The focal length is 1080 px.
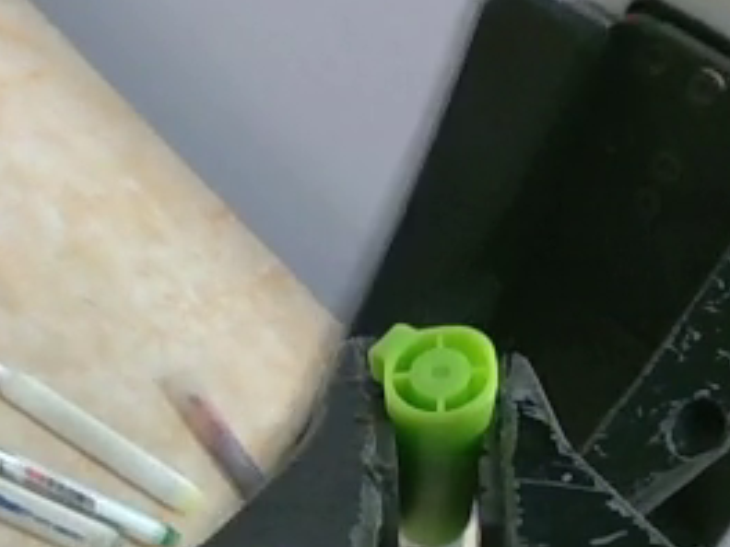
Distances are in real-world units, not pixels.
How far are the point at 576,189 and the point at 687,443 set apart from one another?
0.150ft

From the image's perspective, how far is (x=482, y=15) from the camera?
0.177 meters

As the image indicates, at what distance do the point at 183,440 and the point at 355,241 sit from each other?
0.826 feet

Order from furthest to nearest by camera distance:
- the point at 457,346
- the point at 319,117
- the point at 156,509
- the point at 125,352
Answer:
the point at 319,117, the point at 125,352, the point at 156,509, the point at 457,346

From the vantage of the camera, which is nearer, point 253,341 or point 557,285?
point 557,285

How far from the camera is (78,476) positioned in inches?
17.53

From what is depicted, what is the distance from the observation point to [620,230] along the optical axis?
0.178 m

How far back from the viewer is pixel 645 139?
0.173m

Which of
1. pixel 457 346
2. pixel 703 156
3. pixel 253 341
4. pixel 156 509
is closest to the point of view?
pixel 457 346

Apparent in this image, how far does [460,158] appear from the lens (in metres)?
0.182

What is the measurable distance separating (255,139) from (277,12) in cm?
8.6

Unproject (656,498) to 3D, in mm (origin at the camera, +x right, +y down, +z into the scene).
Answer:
(46, 36, 170)

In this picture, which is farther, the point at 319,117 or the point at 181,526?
the point at 319,117

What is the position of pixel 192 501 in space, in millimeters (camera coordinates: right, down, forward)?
(-73, 97, 471)

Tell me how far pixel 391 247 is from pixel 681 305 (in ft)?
0.166

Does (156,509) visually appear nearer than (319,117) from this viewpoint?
Yes

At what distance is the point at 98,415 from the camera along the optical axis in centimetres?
47.7

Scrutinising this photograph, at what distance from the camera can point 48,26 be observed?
68.6 centimetres

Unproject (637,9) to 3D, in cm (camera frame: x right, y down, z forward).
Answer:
(4.6, -4.5, 17.8)

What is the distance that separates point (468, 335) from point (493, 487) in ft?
0.124

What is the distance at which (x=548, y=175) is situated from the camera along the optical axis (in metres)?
0.179

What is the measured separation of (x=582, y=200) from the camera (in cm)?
18.2

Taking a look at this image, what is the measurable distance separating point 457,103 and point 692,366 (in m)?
0.058
